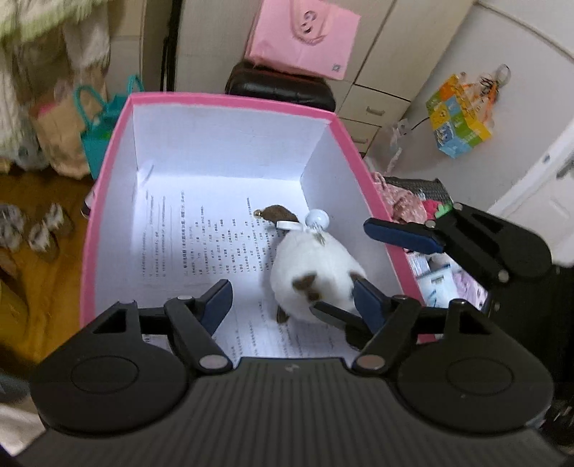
camera range to point (368, 262) (cm) = 21.5
lens-to-point (447, 101) distance (cm) = 79.9
Distance (point (413, 315), point (447, 101)) (cm) = 101.8
